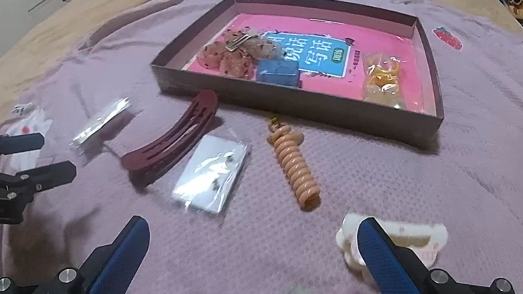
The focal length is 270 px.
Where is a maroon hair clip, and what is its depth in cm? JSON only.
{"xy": [148, 162], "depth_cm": 21.2}
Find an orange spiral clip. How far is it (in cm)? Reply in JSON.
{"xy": [285, 139], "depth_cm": 21.5}
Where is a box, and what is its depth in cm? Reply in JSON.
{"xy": [414, 126], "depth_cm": 19.7}
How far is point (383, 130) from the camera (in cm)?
21.4
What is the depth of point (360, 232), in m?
0.109
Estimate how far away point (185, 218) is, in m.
0.188
